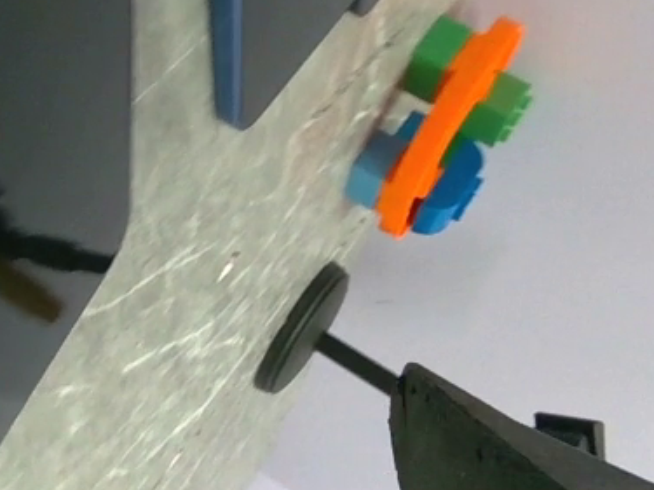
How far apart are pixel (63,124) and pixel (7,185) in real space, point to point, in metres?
0.016 m

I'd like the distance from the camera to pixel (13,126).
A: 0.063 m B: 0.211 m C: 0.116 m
C

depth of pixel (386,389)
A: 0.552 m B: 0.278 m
A

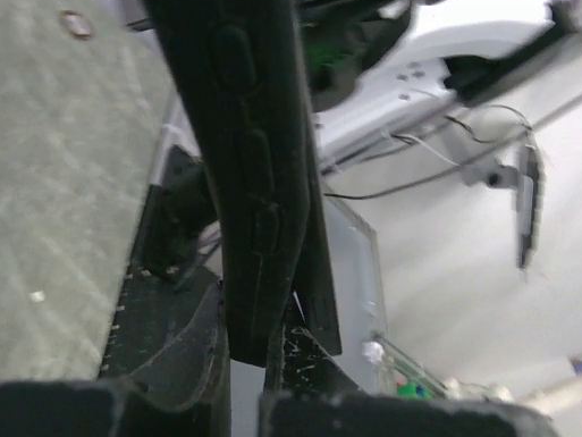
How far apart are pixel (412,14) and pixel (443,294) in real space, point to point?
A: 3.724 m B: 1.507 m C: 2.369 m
B

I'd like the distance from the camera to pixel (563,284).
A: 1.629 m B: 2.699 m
A

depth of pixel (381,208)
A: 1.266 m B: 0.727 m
A

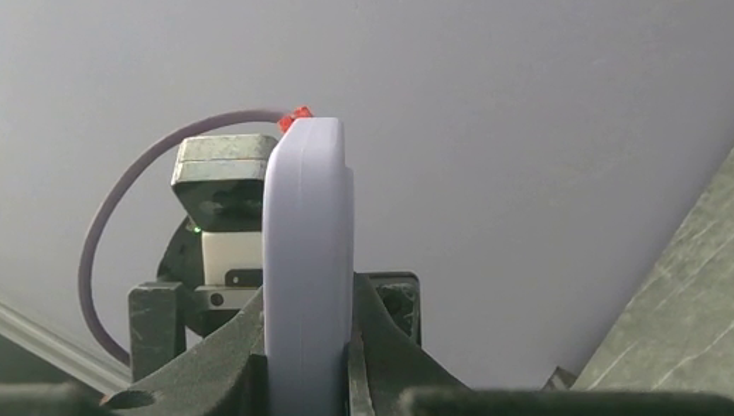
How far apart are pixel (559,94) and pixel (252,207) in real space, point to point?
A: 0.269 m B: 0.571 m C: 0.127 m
B

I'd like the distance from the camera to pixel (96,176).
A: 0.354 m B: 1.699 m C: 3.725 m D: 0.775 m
D

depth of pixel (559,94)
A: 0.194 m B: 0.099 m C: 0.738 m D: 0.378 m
C

